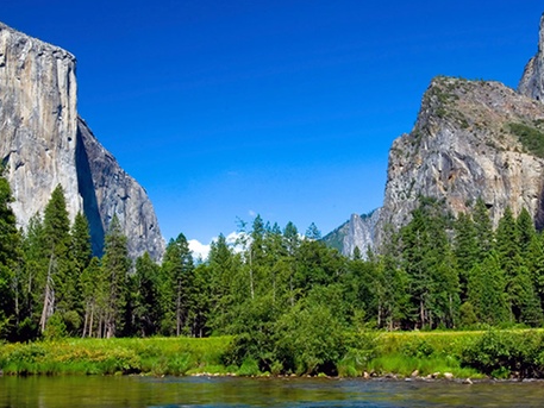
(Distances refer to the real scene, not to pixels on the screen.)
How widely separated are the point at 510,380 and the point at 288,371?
13.7 metres

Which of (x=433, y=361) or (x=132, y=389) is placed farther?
(x=433, y=361)

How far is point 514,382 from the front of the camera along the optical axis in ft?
119

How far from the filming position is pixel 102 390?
32.7 meters

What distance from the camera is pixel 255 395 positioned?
102 ft

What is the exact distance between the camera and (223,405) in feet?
89.3

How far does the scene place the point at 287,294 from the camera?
48.9 metres

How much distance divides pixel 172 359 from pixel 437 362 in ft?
58.0

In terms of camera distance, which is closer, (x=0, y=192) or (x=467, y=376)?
(x=467, y=376)

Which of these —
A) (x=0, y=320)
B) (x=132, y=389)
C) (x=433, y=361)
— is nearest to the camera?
(x=132, y=389)

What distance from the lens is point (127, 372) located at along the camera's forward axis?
1794 inches

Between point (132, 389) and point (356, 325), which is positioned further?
point (356, 325)

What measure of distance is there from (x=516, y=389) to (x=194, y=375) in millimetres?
20857

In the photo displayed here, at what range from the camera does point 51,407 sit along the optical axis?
2547cm

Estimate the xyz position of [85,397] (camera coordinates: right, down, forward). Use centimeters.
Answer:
(-783, 813, 2912)

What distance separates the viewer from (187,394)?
104 ft

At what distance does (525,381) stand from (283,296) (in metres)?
17.1

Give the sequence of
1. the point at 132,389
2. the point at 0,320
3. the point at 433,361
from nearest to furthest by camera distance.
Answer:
1. the point at 132,389
2. the point at 433,361
3. the point at 0,320

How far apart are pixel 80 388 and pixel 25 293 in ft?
163

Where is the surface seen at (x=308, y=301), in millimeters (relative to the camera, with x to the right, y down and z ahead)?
(2715, 7150, 50388)

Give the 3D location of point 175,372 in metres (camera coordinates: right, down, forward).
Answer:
(-6.25, 10.97, 44.93)

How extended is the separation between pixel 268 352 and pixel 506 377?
1469cm

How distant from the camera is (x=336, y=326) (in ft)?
143
